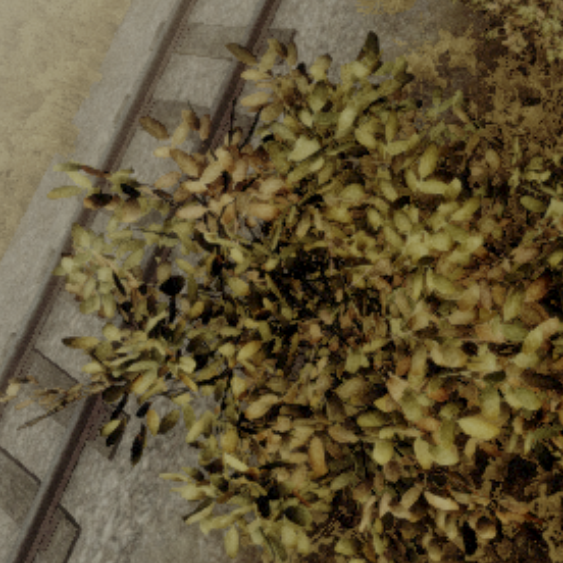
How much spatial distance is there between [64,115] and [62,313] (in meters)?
3.36

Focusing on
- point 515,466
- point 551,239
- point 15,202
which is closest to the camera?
point 551,239

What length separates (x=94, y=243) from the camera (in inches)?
147

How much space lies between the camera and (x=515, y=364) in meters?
2.82

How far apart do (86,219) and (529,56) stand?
5396 mm

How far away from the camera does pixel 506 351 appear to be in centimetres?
283

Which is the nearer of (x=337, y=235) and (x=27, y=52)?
(x=337, y=235)

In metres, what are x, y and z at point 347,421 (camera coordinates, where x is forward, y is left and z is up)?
(5.95, -0.63, -1.17)

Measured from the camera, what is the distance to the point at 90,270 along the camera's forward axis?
378cm

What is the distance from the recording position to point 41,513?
7.22 m

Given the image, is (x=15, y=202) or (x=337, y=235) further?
(x=15, y=202)

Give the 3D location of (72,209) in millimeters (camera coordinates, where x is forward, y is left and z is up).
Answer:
(8696, 2437, 969)

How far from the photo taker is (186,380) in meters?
3.06

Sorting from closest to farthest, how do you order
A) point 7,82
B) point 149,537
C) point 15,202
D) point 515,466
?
point 515,466, point 149,537, point 15,202, point 7,82

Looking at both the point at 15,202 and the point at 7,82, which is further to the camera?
the point at 7,82

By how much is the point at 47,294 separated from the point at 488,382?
252 inches

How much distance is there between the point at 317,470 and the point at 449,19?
4.60m

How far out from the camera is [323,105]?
9.82 ft

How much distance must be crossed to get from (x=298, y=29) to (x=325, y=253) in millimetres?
4086

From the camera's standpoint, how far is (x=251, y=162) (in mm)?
3056

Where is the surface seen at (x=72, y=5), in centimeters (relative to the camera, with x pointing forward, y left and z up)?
(1097, 328, 454)

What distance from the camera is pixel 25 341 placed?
325 inches

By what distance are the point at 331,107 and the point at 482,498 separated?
6.27ft
